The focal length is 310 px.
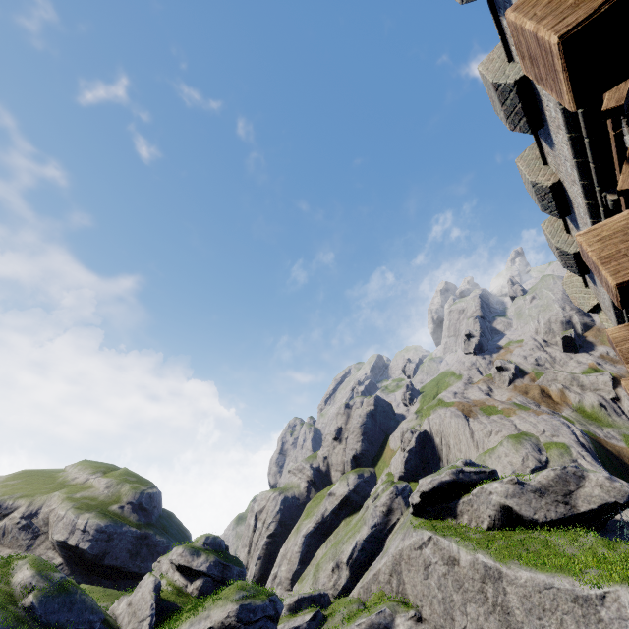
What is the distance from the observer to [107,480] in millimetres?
55344

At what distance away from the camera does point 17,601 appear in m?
24.1

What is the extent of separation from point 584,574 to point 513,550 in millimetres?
6287

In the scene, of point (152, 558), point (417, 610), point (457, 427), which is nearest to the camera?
point (417, 610)

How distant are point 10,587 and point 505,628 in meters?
37.4

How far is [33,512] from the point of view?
47969 mm

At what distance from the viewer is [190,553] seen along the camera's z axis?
112ft

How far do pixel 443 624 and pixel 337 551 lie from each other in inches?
709

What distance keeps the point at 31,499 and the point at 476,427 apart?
73.9 metres

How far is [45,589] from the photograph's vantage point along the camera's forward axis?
2542cm

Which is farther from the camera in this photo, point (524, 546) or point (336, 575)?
point (336, 575)

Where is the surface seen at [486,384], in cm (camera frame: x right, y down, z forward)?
(3957, 1621, 7256)

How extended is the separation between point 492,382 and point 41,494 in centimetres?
8944

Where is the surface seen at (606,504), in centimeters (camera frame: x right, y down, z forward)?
(2718, 1768, 2923)

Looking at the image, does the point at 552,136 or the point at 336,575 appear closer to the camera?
the point at 552,136

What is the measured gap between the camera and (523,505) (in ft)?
95.2

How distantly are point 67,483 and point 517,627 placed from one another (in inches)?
2669

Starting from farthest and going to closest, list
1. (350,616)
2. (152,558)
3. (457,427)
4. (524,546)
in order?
(457,427) → (152,558) → (350,616) → (524,546)

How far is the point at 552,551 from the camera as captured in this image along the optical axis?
2442 centimetres

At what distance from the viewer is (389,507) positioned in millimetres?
44969

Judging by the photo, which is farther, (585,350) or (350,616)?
(585,350)

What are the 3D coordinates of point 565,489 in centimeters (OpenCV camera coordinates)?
(2405, 1680, 3012)

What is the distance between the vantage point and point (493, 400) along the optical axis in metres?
62.3
